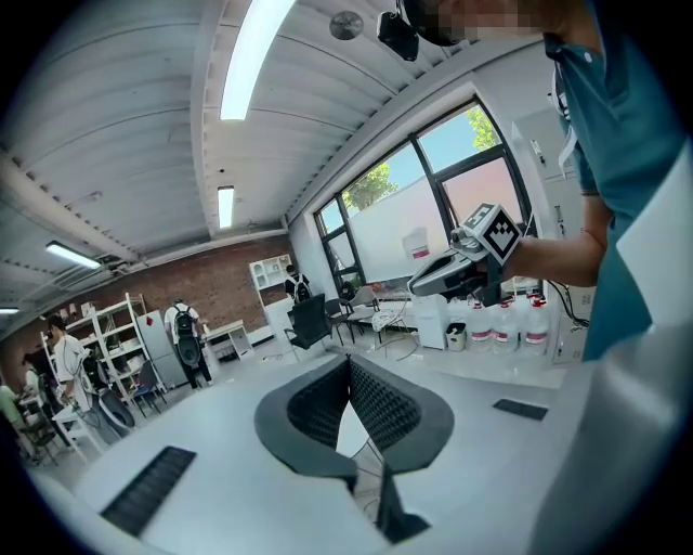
> Tell me the distance from the camera to point x=216, y=266.
around 3.70 metres
> Where along the depth axis is point x=478, y=305, counting from the camera?
around 1.62 metres
> Camera distance of point x=423, y=255?
around 1.91 metres
> Work out how far point x=256, y=258 is from the camera's viewpoint.
around 4.40 metres
> What's the range from the camera to point x=253, y=310?
around 4.21 metres
> In this picture, how far from the camera is point x=381, y=159?
around 2.50 metres
> Report the depth value at point x=224, y=188.
around 1.79 metres
